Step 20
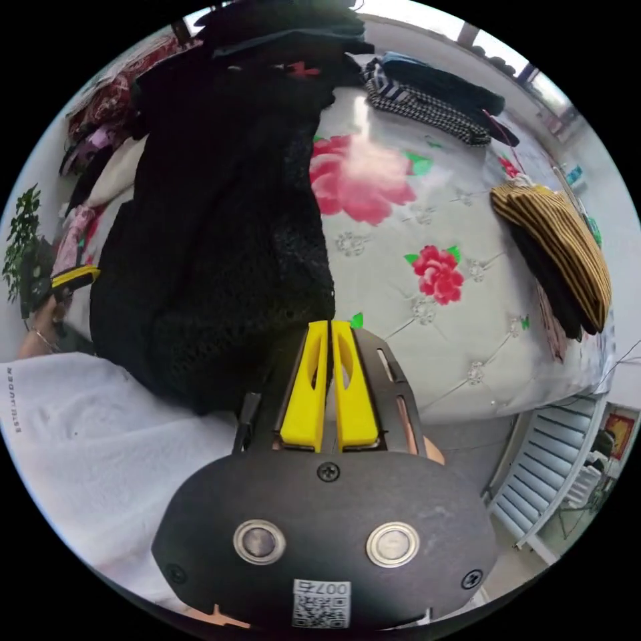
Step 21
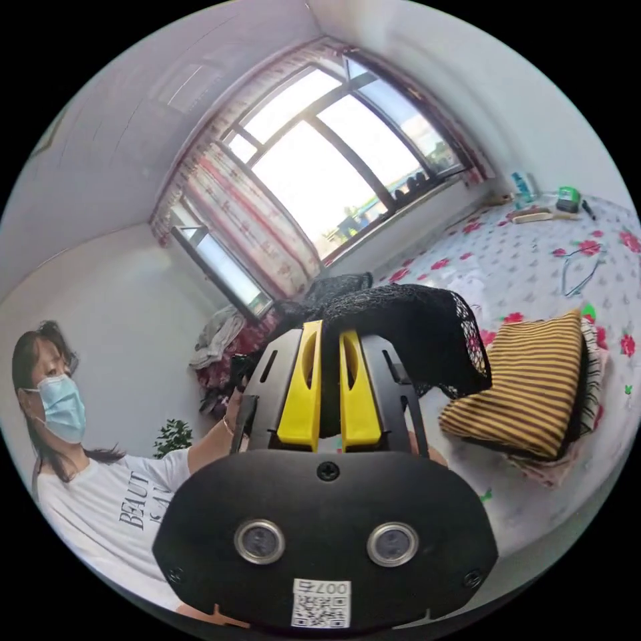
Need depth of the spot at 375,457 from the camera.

Around 47 millimetres

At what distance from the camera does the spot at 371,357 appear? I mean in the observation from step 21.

Around 88 millimetres

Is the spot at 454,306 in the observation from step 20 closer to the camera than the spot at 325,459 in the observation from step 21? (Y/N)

N

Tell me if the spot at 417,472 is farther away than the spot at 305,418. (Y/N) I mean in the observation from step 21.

N

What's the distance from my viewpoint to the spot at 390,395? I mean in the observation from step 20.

Around 71 millimetres

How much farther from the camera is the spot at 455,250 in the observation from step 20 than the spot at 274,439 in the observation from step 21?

166 millimetres

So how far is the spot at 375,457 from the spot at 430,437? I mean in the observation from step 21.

Around 546 millimetres

